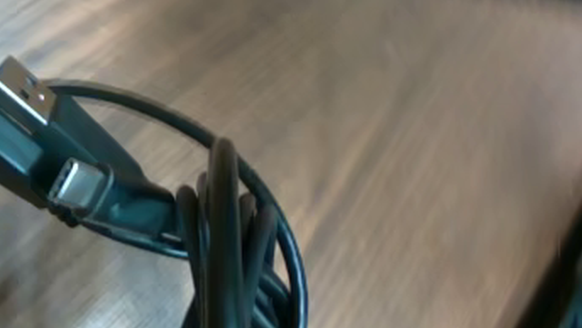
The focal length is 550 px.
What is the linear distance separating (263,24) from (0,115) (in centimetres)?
16.4

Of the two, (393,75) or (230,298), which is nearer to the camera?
(230,298)

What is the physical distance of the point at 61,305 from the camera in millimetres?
186

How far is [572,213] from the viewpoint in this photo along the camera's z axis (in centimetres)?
46.0

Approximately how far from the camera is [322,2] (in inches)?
10.94

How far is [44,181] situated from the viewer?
109 millimetres

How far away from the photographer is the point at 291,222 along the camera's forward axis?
0.854ft

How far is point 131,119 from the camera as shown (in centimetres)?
20.8

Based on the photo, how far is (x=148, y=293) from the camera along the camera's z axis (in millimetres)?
209

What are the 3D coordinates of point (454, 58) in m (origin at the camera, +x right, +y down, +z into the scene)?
(0.098, -0.063, 0.353)

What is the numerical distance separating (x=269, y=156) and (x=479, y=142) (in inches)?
6.93

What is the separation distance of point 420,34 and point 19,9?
22.2 cm

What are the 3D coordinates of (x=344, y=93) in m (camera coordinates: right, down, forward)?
(0.026, -0.035, 0.287)

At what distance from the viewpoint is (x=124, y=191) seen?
0.114 meters

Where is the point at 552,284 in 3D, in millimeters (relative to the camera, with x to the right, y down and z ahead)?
(192, 91, 421)

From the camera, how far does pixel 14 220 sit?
177 millimetres

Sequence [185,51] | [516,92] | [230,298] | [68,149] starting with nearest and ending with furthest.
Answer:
1. [230,298]
2. [68,149]
3. [185,51]
4. [516,92]

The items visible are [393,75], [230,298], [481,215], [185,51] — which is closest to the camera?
[230,298]

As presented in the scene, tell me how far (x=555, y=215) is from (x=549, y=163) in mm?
42

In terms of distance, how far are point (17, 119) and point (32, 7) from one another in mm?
94

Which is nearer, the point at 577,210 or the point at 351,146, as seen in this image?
the point at 351,146

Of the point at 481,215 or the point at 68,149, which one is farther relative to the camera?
the point at 481,215

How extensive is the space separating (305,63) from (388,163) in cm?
7.8
